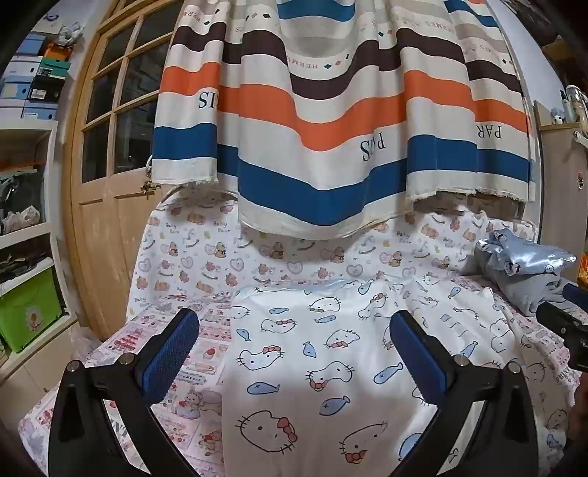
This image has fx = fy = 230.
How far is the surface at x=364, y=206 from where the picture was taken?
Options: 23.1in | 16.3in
16.3in
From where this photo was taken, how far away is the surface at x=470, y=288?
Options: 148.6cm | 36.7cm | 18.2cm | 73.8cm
36.7cm
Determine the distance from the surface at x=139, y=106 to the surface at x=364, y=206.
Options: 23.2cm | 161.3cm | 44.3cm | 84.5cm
84.5cm
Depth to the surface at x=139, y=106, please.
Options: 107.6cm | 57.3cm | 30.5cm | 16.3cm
57.3cm
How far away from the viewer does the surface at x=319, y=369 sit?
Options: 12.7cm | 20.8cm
20.8cm
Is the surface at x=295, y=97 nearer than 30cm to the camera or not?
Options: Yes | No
No
